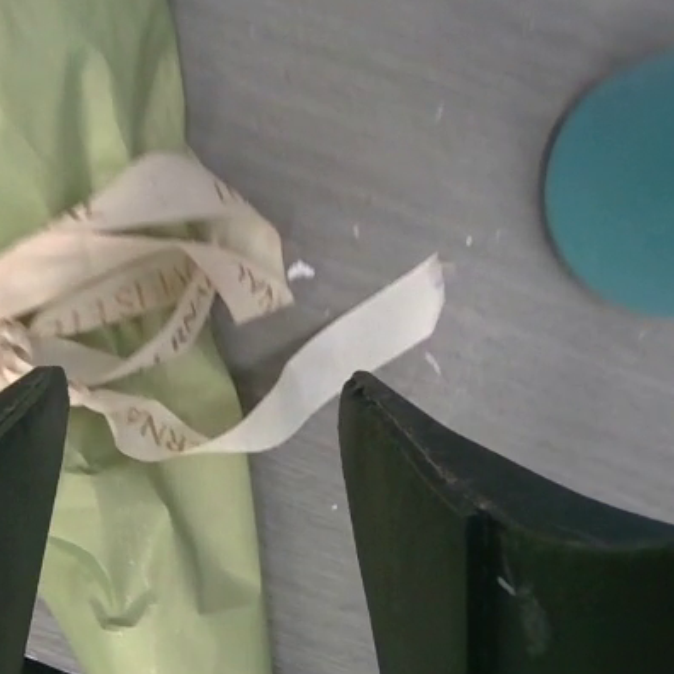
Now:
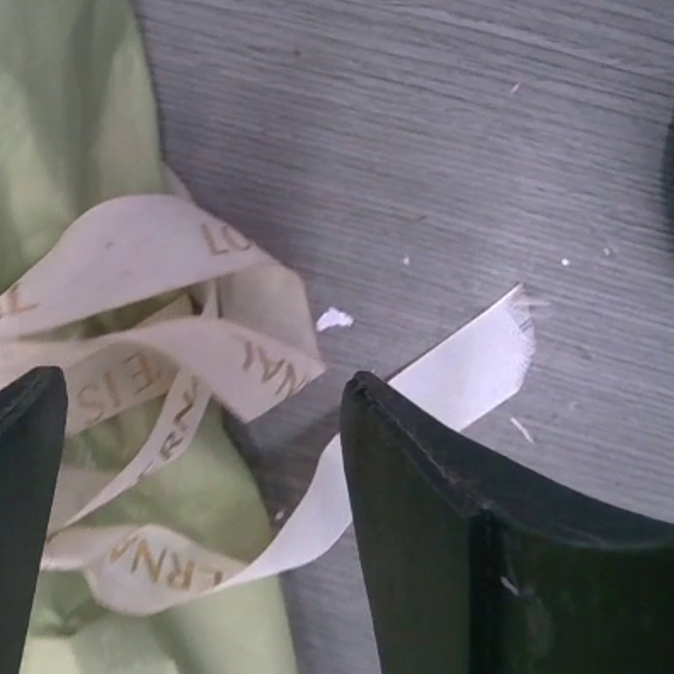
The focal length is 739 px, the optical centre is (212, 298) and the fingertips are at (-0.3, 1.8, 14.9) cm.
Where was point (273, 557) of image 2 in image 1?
[242, 436]
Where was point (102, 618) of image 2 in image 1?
[117, 466]
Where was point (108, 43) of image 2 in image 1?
[157, 51]
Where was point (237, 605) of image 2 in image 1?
[215, 473]
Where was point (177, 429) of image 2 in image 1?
[184, 328]
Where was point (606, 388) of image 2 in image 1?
[494, 337]
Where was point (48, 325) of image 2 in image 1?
[112, 228]
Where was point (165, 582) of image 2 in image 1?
[165, 446]
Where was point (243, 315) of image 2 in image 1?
[238, 248]
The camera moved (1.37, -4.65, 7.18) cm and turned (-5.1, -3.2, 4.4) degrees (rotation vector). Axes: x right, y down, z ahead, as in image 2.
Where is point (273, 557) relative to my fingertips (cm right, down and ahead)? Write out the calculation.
Same point in image 1: (242, 436)
Lens distortion: small
Without the rotation = (242, 436) rotated by (5.1, 3.2, -4.4) degrees = (291, 365)
Disparity in y = 365 - 557 = -192 px
Pixels from centre = 365 - 298 = 67 px
Depth = (focal length * move down - pixels from centre * move ahead) / disparity = (739 * (-4.65) - 67 * 7.18) / (-192) = (-3436.35 - 481.06) / (-192) = -3917.41 / (-192) = 20.4 cm
Right of the camera = (x - centre x) * depth / focal length = (273 - 212) * 20.4 / 739 = 1.7 cm
Down from the camera = (y - centre y) * depth / focal length = (557 - 298) * 20.4 / 739 = 7.1 cm
From the fingertips = (right, down, depth) - fingertips = (1.7, 7.1, 20.4) - (-0.3, 1.8, 14.9) = (2.0, 5.3, 5.5) cm
Is that point where the fingertips would close? no
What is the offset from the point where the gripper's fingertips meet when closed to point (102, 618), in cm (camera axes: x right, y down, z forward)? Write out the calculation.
Same point in image 1: (117, 466)
Lens distortion: small
Without the rotation = (117, 466) rotated by (5.1, 3.2, -4.4) degrees = (170, 402)
Disparity in y = 402 - 618 = -216 px
Pixels from centre = 402 - 298 = 104 px
Depth = (focal length * move down - pixels from centre * move ahead) / disparity = (739 * (-4.65) - 104 * 7.18) / (-216) = (-3436.35 - 746.72) / (-216) = -4183.07 / (-216) = 19.4 cm
Right of the camera = (x - centre x) * depth / focal length = (102 - 212) * 19.4 / 739 = -2.9 cm
Down from the camera = (y - centre y) * depth / focal length = (618 - 298) * 19.4 / 739 = 8.4 cm
From the fingertips = (right, down, depth) - fingertips = (-2.9, 8.4, 19.4) - (-0.3, 1.8, 14.9) = (-2.6, 6.6, 4.5) cm
Is that point where the fingertips would close? no
